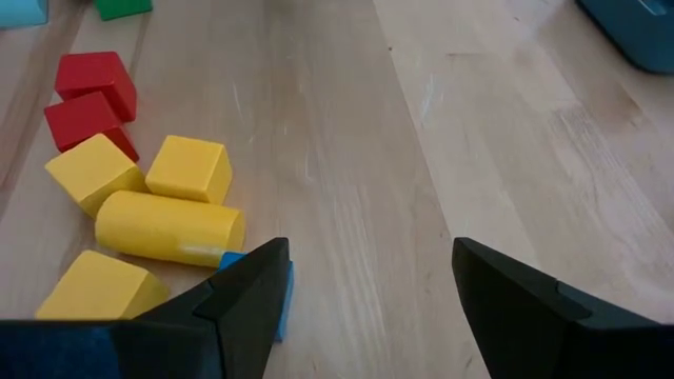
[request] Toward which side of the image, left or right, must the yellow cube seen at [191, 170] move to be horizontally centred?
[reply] right
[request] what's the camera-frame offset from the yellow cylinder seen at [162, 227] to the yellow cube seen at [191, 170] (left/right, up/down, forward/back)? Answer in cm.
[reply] right 0.8 cm / up 2.7 cm / forward 1.2 cm
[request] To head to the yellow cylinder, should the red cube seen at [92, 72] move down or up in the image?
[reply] down
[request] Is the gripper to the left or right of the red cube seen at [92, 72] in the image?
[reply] right
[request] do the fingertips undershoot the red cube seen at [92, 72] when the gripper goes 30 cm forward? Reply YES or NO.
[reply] NO
